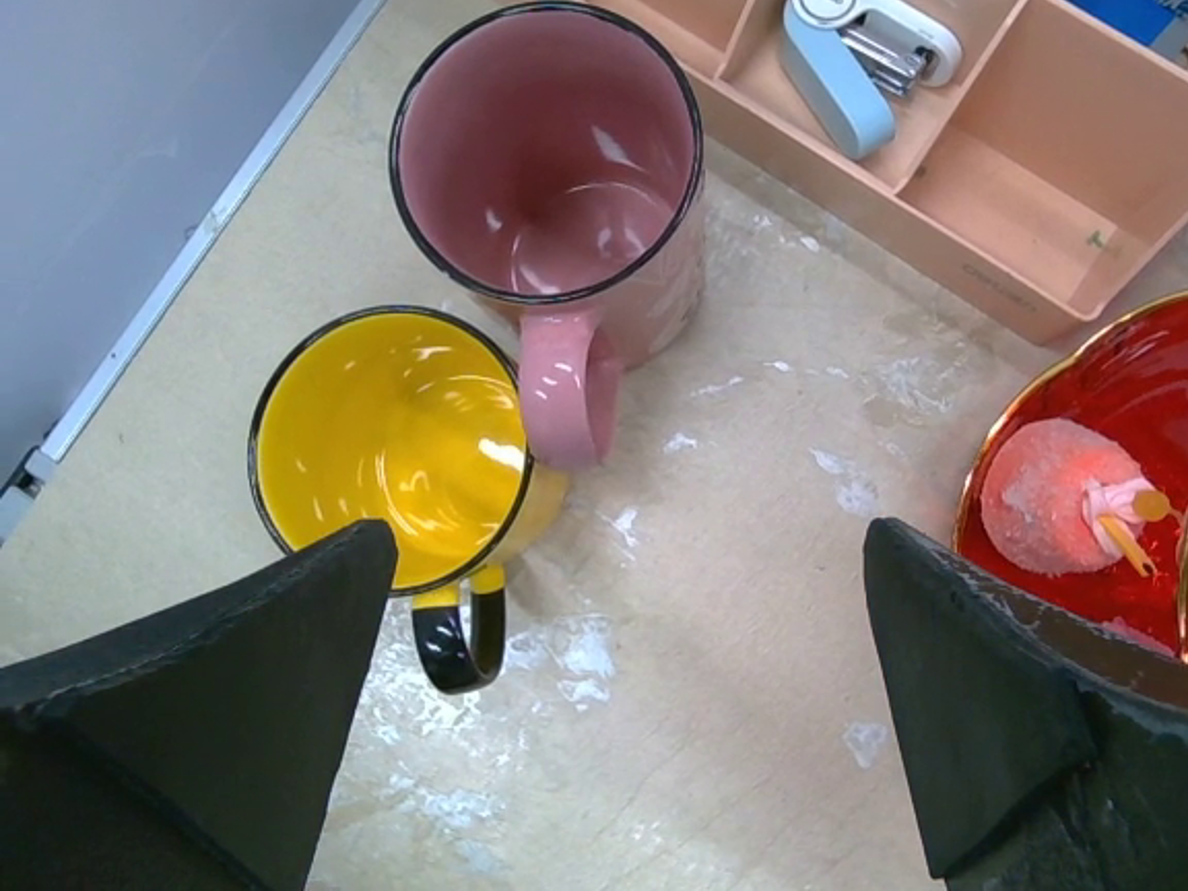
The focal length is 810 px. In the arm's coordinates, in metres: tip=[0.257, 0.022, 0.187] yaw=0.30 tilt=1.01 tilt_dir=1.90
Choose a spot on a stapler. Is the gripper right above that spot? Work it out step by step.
Stapler: at (859, 44)
Spot straight below the gripper: (666, 543)
Error right in the picture ≈ 0.073 m
Error up in the picture ≈ 0.179 m
Picture right, in the arm's axes = (cos(yaw), sin(yaw)) = (cos(0.30), sin(0.30)) = (0.955, 0.296)
Picture up, in the arm's axes = (-sin(yaw), cos(yaw)) = (-0.296, 0.955)
Move = error right × picture right + error up × picture up = 0.073 × (0.955, 0.296) + 0.179 × (-0.296, 0.955) = (0.017, 0.193) m
Goal = tip + move = (0.257, 0.022) + (0.017, 0.193) = (0.274, 0.215) m
Length of the move = √(0.017² + 0.193²) = 0.194 m
Lined up (within 0.02 m)? 0.194 ≥ 0.02, so no
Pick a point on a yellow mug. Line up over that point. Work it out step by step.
Yellow mug: at (386, 417)
Spot straight below the gripper: (666, 543)
Error right in the picture ≈ -0.108 m
Error up in the picture ≈ 0.048 m
Picture right, in the arm's axes = (cos(yaw), sin(yaw)) = (cos(0.30), sin(0.30)) = (0.955, 0.296)
Picture up, in the arm's axes = (-sin(yaw), cos(yaw)) = (-0.296, 0.955)
Move = error right × picture right + error up × picture up = -0.108 × (0.955, 0.296) + 0.048 × (-0.296, 0.955) = (-0.117, 0.014) m
Goal = tip + move = (0.257, 0.022) + (-0.117, 0.014) = (0.140, 0.036) m
Length of the move = √((-0.117)² + 0.014²) = 0.118 m
Lined up before the move (within 0.02 m)? 0.118 ≥ 0.02, so no
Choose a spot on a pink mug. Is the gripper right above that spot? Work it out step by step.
Pink mug: at (547, 170)
Spot straight below the gripper: (666, 543)
Error right in the picture ≈ -0.042 m
Error up in the picture ≈ 0.138 m
Picture right, in the arm's axes = (cos(yaw), sin(yaw)) = (cos(0.30), sin(0.30)) = (0.955, 0.296)
Picture up, in the arm's axes = (-sin(yaw), cos(yaw)) = (-0.296, 0.955)
Move = error right × picture right + error up × picture up = -0.042 × (0.955, 0.296) + 0.138 × (-0.296, 0.955) = (-0.081, 0.119) m
Goal = tip + move = (0.257, 0.022) + (-0.081, 0.119) = (0.176, 0.141) m
Length of the move = √((-0.081)² + 0.119²) = 0.144 m
Lined up (within 0.02 m)? 0.144 ≥ 0.02, so no
